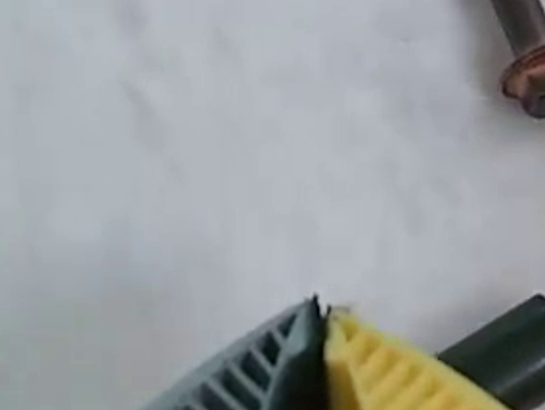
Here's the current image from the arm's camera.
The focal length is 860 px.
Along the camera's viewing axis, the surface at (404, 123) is 7.2 inches out.
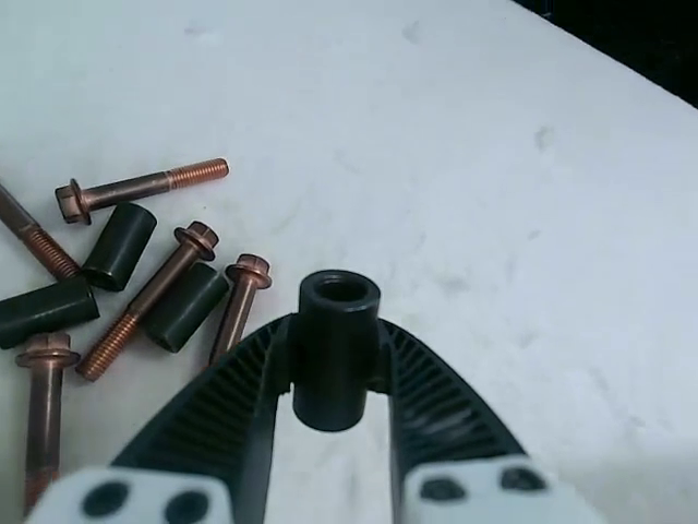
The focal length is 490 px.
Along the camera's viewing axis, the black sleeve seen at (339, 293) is 5.3 inches out.
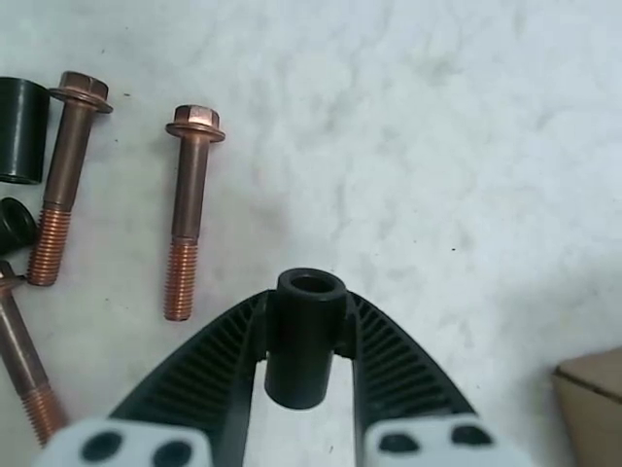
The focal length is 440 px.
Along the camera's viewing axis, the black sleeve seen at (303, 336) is 4.6 inches out.
